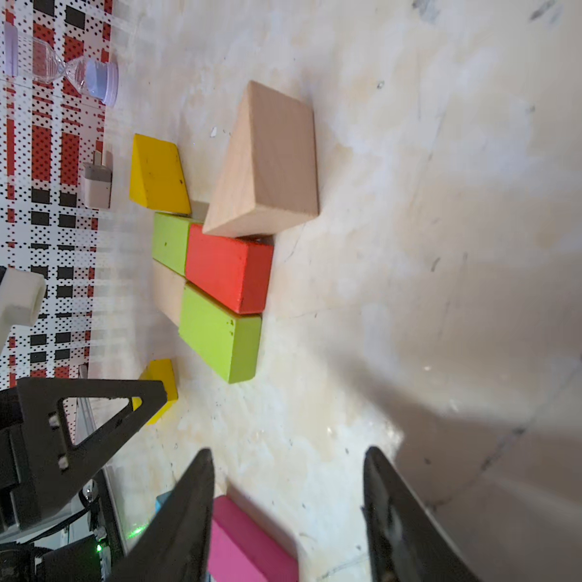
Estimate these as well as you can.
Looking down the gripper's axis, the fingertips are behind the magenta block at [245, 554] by 0.5 inches.
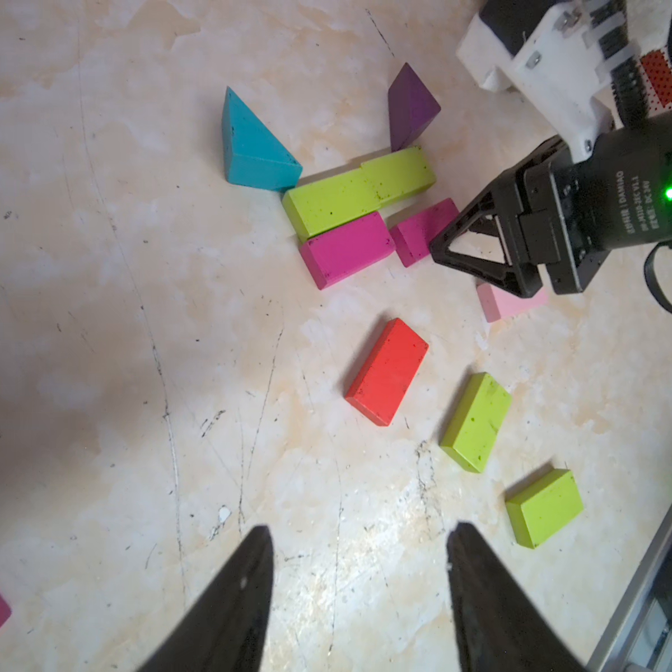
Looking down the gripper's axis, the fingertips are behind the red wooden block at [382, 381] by 5.3 inches.
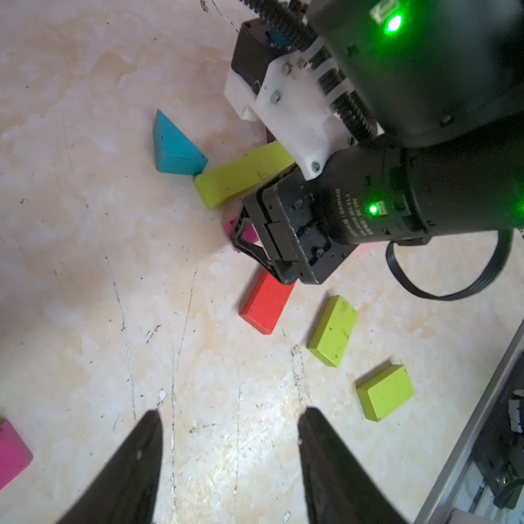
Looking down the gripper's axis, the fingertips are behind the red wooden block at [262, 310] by 6.0 inches.
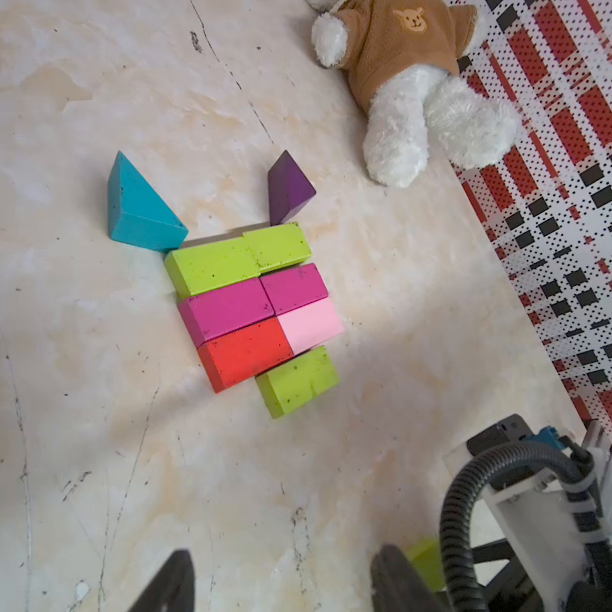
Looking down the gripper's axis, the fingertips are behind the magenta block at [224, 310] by 7.0 inches.
